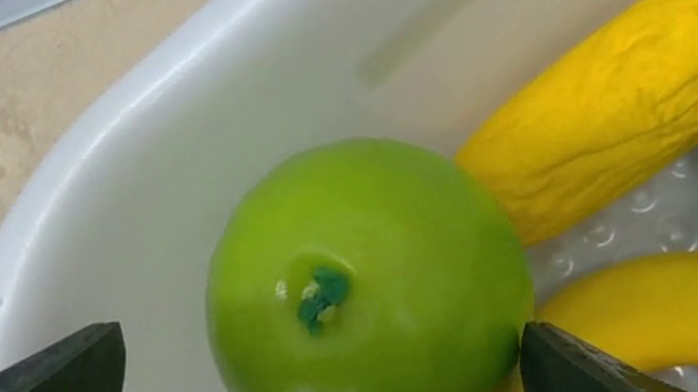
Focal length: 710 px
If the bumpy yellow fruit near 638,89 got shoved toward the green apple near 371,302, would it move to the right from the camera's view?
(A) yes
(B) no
B
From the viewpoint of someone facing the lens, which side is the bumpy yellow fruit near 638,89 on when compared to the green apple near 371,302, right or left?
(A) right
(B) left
B
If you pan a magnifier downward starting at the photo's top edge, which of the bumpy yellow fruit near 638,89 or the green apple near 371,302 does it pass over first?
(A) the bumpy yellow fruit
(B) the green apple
A
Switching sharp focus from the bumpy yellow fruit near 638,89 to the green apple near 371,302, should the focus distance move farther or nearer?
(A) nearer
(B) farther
A
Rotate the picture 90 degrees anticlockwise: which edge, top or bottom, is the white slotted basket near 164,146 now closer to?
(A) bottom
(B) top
A
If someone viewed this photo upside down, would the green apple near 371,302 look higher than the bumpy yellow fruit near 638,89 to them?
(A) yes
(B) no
A
